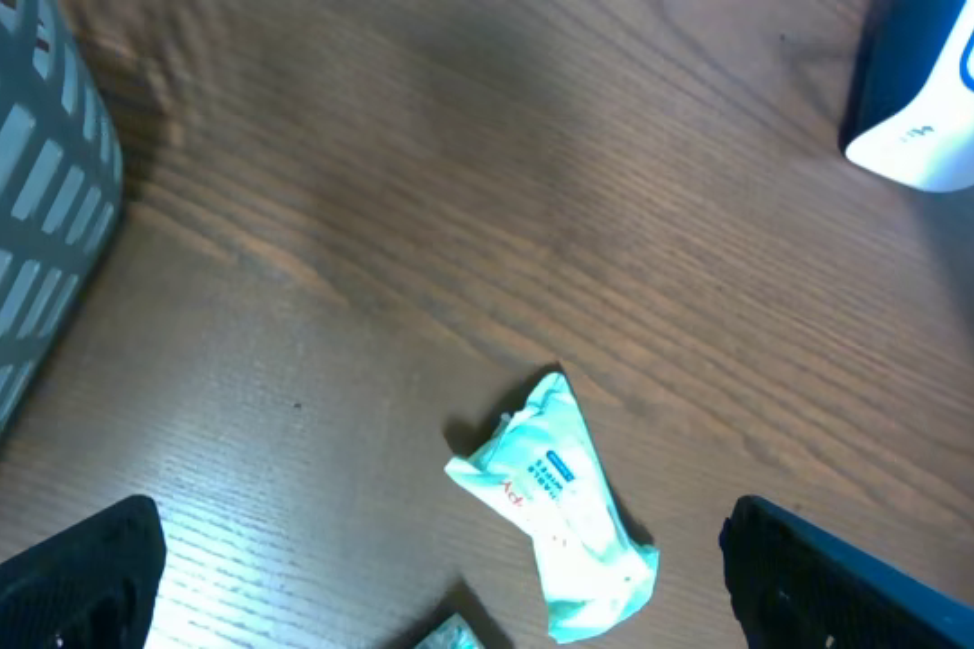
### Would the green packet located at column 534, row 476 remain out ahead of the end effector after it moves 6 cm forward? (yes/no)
Yes

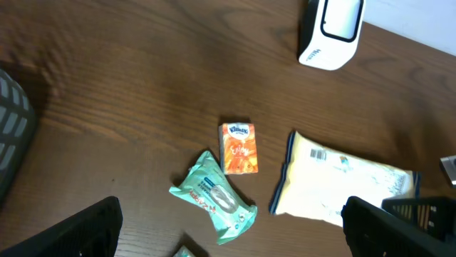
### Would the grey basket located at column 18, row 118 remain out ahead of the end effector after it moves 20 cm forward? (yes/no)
No

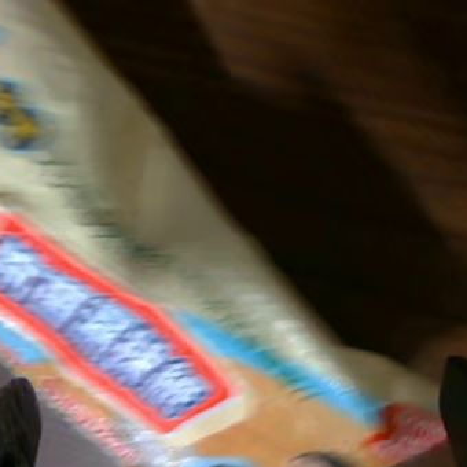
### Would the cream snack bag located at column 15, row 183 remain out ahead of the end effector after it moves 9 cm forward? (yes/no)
No

